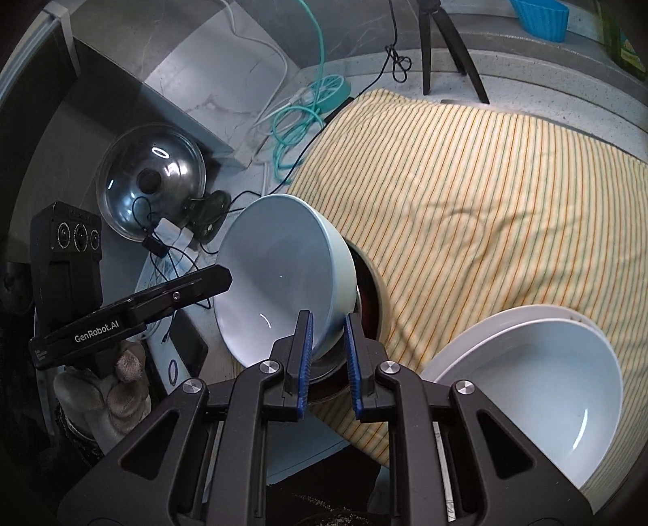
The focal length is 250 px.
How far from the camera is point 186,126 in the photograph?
45.5cm

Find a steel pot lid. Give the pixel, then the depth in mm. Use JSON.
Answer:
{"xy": [151, 182], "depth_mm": 466}

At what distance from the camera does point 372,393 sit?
7.0cm

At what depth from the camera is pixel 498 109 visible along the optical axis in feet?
0.83

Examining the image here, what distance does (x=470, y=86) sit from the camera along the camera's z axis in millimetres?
292

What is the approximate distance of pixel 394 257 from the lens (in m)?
0.24

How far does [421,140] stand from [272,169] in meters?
0.30

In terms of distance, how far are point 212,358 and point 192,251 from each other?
249 mm

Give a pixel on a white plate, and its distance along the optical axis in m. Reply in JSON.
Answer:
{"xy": [458, 348], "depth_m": 0.158}

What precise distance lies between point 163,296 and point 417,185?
254 mm

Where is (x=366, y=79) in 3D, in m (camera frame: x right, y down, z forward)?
(0.086, -0.378, 0.431)

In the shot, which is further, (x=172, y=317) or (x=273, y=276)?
(x=172, y=317)

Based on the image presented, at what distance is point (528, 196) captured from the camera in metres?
0.18

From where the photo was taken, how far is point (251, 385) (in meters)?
0.07

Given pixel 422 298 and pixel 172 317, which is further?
pixel 172 317

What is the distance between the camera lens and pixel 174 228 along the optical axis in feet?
1.57

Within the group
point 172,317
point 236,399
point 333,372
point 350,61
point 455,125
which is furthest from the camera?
point 172,317

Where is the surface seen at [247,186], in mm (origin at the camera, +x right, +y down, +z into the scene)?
(-166, -149, 499)

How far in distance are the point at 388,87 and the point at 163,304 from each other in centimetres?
49.0
